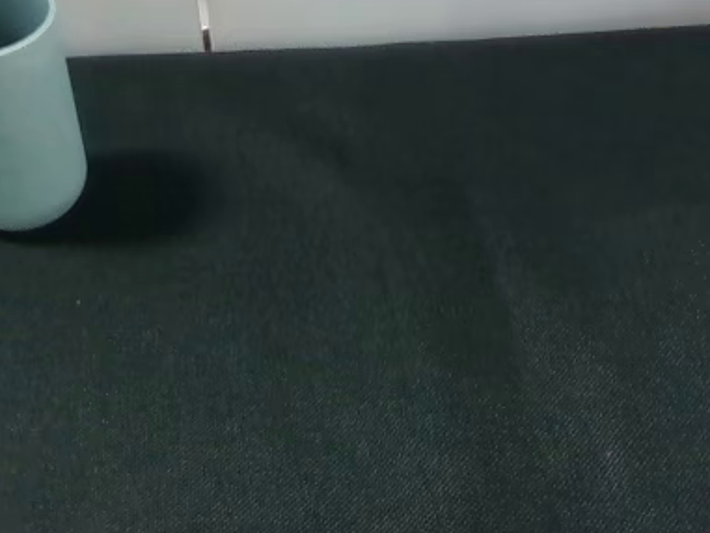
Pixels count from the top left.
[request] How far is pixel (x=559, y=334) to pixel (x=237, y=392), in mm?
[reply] 144 millimeters
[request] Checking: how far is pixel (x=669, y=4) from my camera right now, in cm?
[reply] 69.4 centimeters
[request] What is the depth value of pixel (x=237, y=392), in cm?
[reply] 47.6 centimeters
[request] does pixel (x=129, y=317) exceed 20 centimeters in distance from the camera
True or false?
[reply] True
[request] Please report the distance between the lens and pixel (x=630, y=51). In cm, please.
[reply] 65.2 centimeters
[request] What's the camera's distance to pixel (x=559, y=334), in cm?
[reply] 49.9 centimeters
